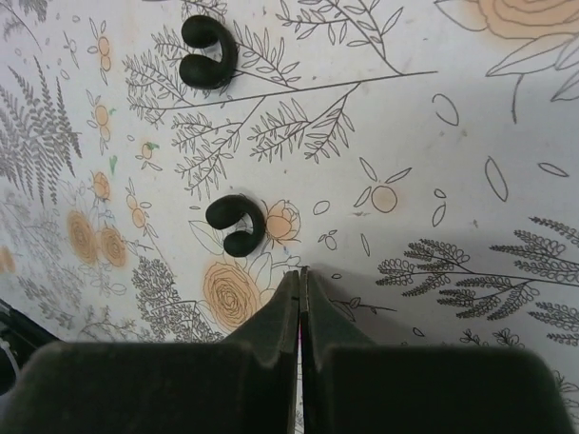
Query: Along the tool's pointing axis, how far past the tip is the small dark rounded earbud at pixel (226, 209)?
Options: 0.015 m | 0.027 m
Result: 0.027 m
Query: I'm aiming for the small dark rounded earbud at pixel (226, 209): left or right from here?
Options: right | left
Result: left
